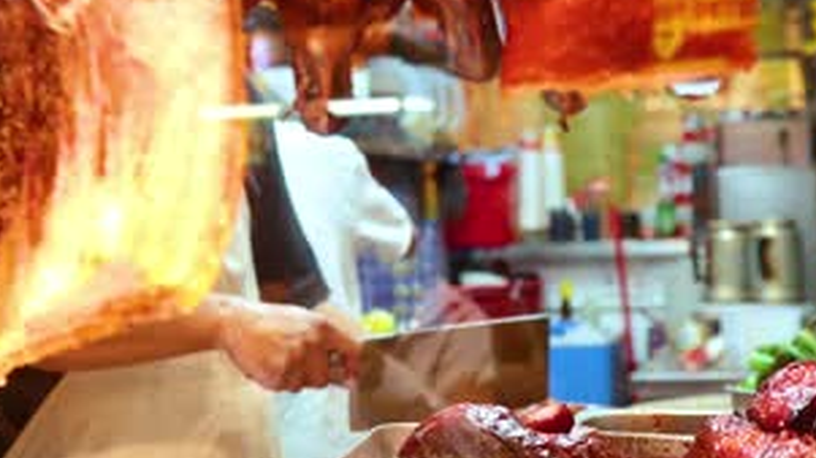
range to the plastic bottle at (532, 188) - 4.48 m
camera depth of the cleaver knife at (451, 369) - 1.92 m
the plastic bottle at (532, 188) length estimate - 0.24 m
